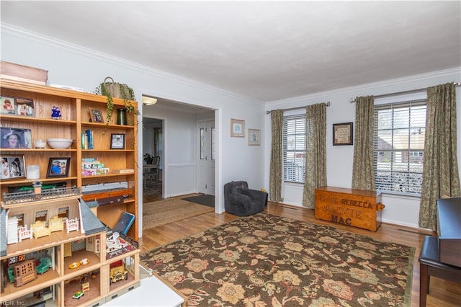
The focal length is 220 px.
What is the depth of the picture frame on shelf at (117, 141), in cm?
288.9
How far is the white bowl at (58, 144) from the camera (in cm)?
232.8
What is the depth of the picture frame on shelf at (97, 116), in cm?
269.3
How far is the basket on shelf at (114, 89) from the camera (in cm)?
282.9
